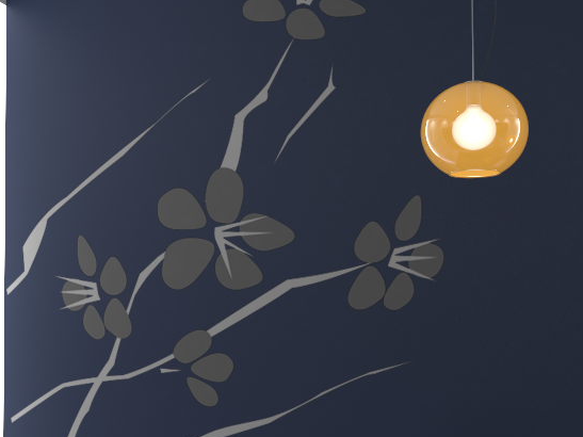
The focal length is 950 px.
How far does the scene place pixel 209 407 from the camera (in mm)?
4959

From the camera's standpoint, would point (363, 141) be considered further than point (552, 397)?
Yes

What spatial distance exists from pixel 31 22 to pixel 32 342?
1820mm

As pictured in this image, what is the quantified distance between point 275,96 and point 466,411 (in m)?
1.91

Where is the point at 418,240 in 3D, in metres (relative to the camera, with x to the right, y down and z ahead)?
(0.64, 0.11, 4.77)

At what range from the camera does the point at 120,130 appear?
5266mm

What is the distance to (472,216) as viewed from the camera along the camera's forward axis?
4708 mm

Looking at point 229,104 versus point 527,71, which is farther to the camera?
point 229,104

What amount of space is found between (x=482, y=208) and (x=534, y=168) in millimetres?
313

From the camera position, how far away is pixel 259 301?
16.2 feet

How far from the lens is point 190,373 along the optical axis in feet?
16.4

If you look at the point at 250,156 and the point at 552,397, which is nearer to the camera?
the point at 552,397

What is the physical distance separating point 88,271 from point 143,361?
596 mm

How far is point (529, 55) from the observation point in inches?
186

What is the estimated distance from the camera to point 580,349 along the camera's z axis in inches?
177

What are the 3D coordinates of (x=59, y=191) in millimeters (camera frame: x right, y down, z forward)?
(-1303, -150, 5325)

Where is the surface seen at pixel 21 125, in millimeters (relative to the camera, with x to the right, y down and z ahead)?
(-1534, -527, 5431)

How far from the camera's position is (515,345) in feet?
15.0

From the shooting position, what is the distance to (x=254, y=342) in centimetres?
493

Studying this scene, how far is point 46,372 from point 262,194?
5.19 feet

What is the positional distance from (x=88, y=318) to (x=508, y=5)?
275 cm
